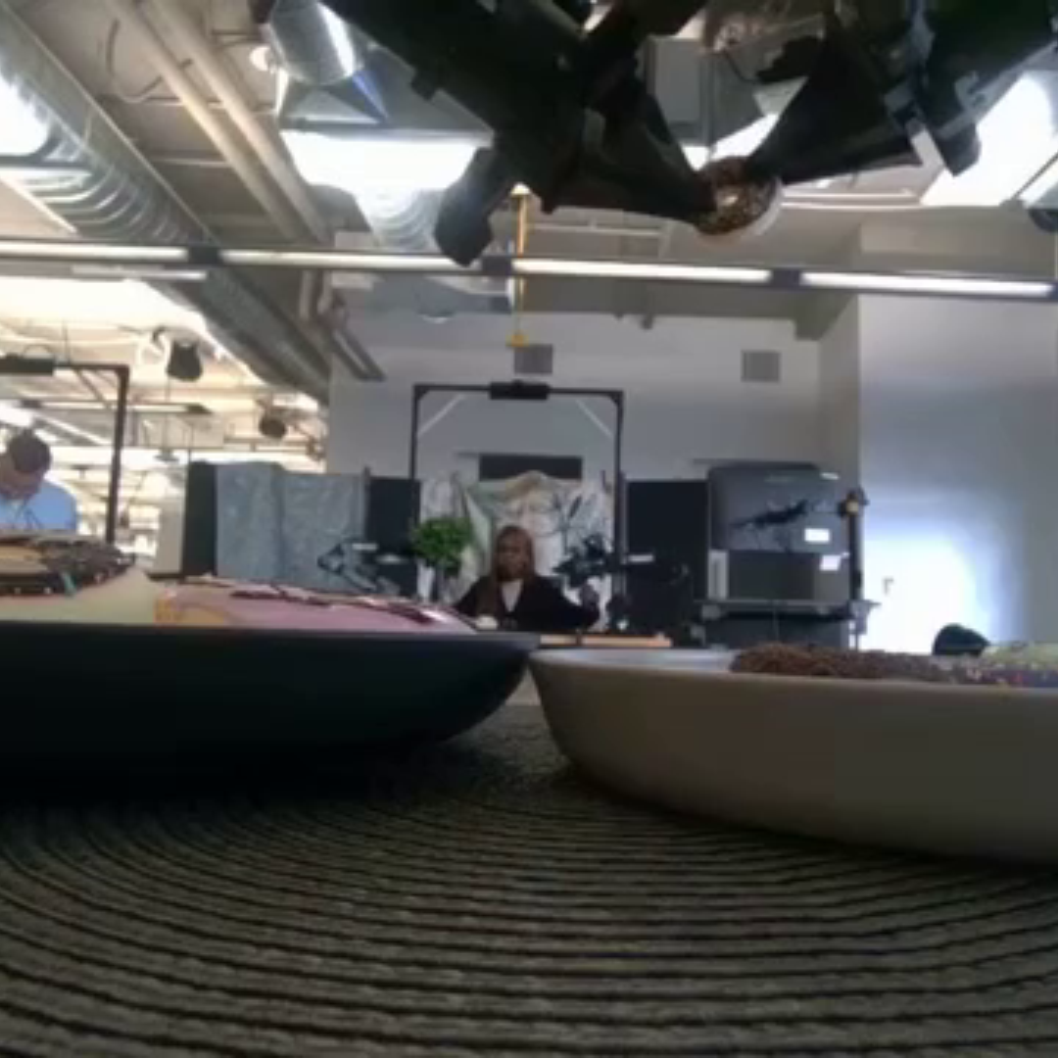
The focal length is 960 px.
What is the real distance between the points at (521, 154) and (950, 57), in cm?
18.6
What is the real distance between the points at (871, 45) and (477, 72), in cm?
15.4
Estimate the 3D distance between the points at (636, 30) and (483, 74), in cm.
6.5
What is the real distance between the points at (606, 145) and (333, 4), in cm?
12.0
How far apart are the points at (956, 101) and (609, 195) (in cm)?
18.2
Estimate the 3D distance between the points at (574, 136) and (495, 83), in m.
0.06
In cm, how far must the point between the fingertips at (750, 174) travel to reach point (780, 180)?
1.4
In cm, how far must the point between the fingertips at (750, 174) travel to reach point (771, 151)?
2.1
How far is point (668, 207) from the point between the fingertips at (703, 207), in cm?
2.2
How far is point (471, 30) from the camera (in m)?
0.38
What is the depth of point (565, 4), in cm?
41.0
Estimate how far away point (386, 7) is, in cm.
37.0
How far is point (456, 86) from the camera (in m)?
0.40
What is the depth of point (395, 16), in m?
0.37
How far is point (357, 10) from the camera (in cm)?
37.4
